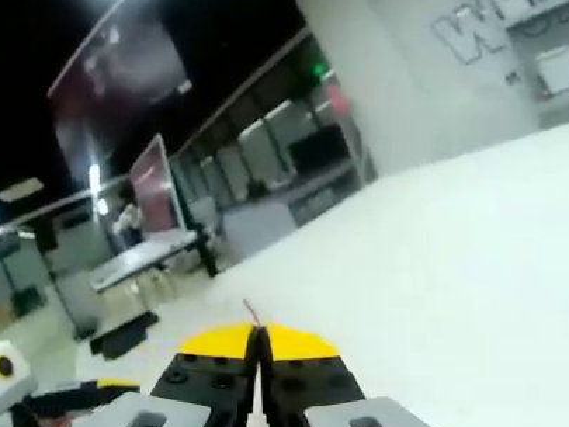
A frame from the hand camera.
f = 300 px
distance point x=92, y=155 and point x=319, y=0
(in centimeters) 318.3cm
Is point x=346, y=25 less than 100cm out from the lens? no
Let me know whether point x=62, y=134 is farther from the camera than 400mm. yes
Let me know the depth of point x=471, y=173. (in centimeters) 69.3cm
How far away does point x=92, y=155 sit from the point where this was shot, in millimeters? 747mm
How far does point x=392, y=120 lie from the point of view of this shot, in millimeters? 2884mm
